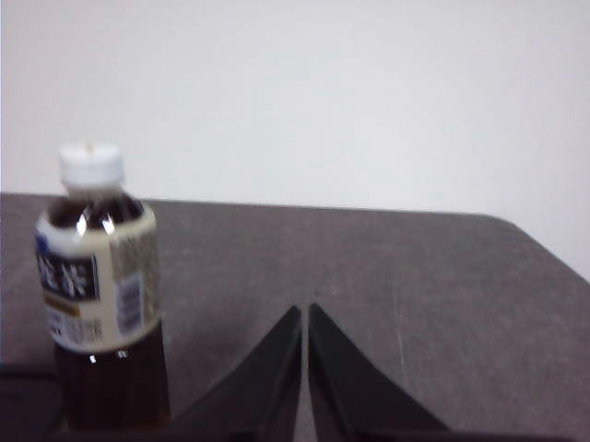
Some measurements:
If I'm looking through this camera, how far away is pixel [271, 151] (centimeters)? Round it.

70 cm

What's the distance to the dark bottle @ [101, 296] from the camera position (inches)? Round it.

9 in

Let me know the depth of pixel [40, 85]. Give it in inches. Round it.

25 in

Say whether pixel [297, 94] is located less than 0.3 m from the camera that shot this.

No

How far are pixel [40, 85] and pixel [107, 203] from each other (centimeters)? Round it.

56 cm

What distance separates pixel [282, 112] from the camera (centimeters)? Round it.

67 cm

